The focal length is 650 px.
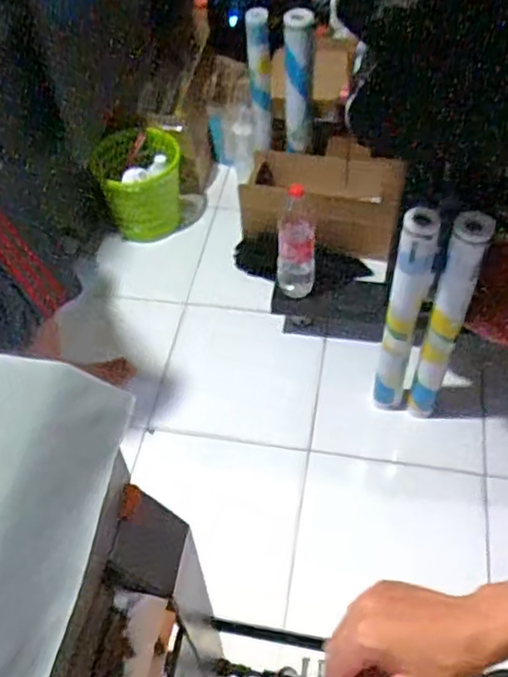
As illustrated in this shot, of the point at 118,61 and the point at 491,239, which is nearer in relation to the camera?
the point at 491,239

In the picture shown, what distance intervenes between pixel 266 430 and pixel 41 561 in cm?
127.0

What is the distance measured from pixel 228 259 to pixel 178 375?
1.266 ft

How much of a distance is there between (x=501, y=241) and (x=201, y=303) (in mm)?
867

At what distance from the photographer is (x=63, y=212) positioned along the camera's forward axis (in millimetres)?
1719

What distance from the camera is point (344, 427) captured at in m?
1.519

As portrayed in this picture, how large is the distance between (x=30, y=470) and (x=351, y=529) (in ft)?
4.337

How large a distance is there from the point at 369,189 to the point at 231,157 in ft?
1.400

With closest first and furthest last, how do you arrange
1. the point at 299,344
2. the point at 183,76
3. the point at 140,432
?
the point at 140,432
the point at 299,344
the point at 183,76

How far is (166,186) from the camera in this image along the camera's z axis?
5.699ft

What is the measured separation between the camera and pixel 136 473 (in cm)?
152.5

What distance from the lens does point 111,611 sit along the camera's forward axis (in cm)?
38.4

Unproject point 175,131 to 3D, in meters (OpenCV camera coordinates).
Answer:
(-0.218, -0.576, 1.793)

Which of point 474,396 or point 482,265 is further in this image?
point 474,396

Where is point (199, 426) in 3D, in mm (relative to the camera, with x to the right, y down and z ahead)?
(-130, 211, 1554)

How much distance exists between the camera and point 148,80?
1.749 m

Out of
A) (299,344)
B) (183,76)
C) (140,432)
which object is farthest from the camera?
(183,76)

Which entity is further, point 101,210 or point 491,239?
point 101,210

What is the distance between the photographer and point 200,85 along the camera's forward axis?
1.865 metres

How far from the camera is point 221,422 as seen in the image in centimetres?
155.1

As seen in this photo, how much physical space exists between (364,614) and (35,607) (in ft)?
0.930

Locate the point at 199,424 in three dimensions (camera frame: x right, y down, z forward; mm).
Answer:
(-132, 207, 1559)

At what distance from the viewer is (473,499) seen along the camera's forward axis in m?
1.431
